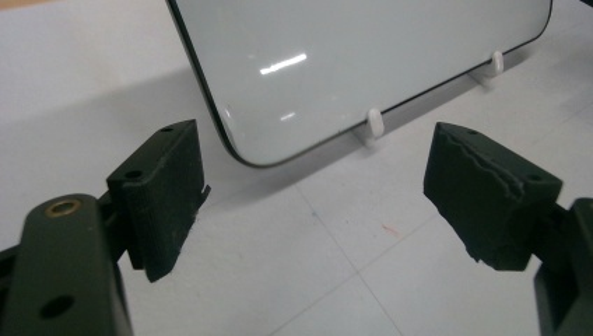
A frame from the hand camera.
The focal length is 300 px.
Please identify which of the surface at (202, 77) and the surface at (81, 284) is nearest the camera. The surface at (81, 284).
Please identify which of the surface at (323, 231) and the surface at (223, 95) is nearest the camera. The surface at (223, 95).
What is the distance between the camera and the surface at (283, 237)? 20.7 cm.
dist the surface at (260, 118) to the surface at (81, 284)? 15.1 cm.
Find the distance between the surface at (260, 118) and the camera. 19.2 cm.
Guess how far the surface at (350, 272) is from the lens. 20.0 cm.
